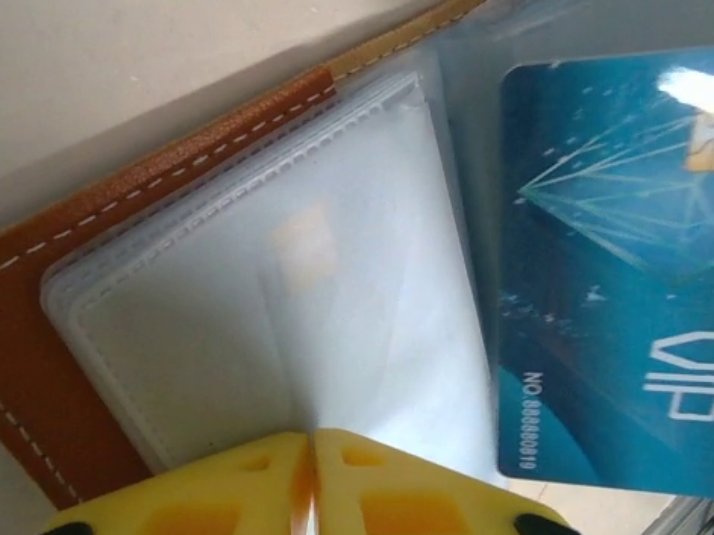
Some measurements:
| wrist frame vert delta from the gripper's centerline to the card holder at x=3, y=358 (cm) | 2.8 up |
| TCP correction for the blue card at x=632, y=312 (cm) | 5.1 to the right / 2.2 up |
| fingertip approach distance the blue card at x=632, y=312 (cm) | 0.8 |
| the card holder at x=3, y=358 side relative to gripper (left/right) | left |
